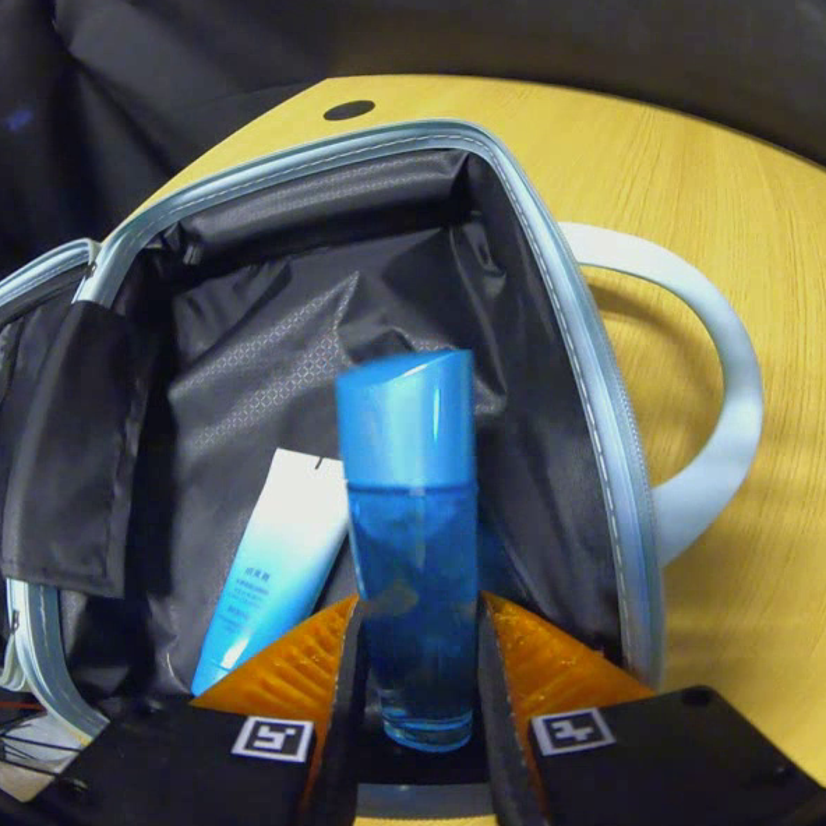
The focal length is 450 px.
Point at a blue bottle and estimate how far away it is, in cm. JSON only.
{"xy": [409, 526], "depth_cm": 10.5}
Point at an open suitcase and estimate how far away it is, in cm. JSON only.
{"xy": [585, 317], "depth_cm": 12.9}
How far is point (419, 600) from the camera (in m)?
0.109
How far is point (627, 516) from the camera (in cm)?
10.8
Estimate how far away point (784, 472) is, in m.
0.180
